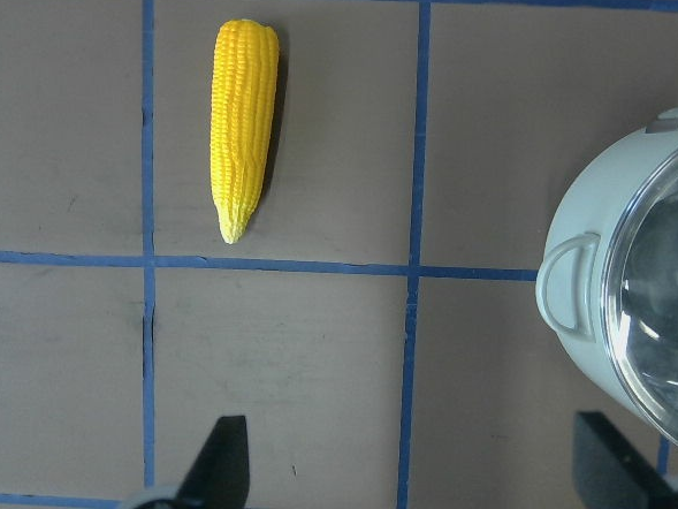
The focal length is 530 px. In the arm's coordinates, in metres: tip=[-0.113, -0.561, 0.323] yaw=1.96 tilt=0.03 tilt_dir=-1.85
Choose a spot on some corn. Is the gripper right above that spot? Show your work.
Corn: at (243, 116)
Where the gripper would land: (388, 268)
Offset right in the picture ≈ -0.115 m
Offset up in the picture ≈ 0.130 m
Picture right, in the arm's axes = (cos(yaw), sin(yaw)) = (cos(1.96), sin(1.96)) = (-0.379, 0.925)
Picture up, in the arm's axes = (-sin(yaw), cos(yaw)) = (-0.925, -0.379)
Move = offset right × picture right + offset up × picture up = -0.115 × (-0.379, 0.925) + 0.130 × (-0.925, -0.379) = (-0.077, -0.156) m
Target = tip + move = (-0.113, -0.561) + (-0.077, -0.156) = (-0.190, -0.717) m
Distance to move = √((-0.077)² + (-0.156)²) = 0.174 m
Lined up (within 0.02 m)? 0.174 ≥ 0.02, so no
